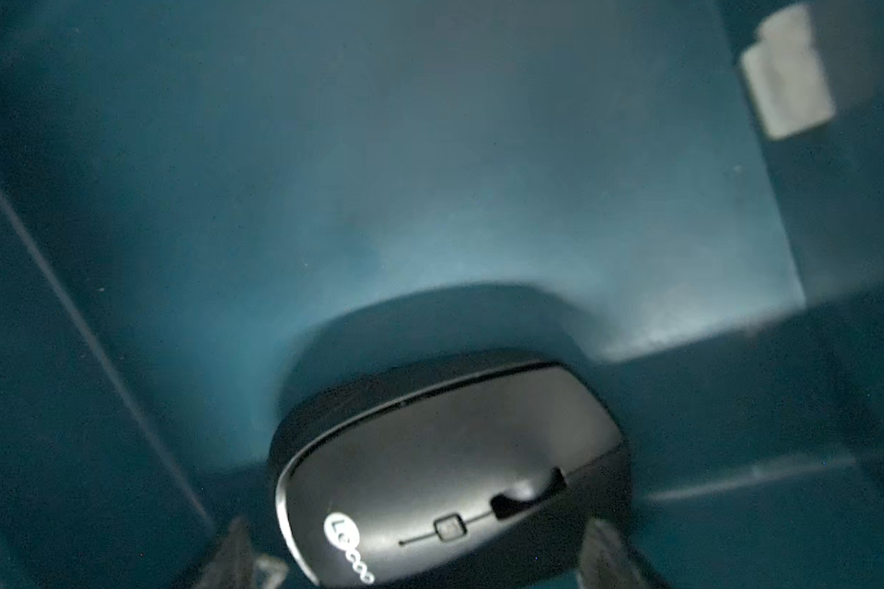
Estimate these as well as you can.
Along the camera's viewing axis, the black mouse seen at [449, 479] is 120 mm out.
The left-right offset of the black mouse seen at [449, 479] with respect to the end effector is 4 mm right.
